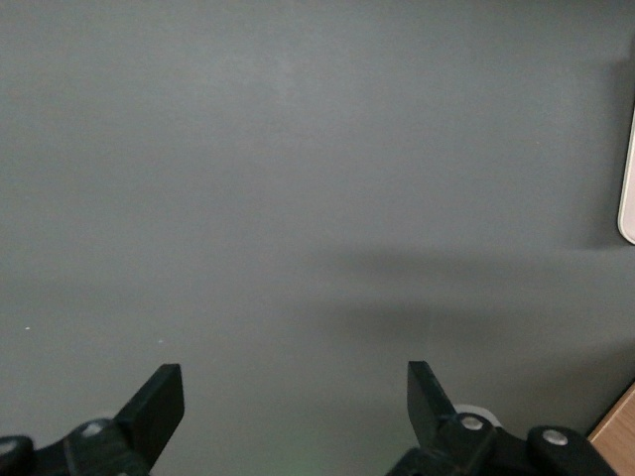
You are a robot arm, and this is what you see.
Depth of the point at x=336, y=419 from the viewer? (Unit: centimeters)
About 55.8 cm

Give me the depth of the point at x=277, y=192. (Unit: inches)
About 19.3 in

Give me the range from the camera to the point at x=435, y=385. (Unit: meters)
About 0.127 m

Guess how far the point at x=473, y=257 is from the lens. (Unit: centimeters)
About 49.3 cm

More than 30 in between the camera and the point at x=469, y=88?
No

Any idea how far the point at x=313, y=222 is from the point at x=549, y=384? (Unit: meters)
About 0.393 m

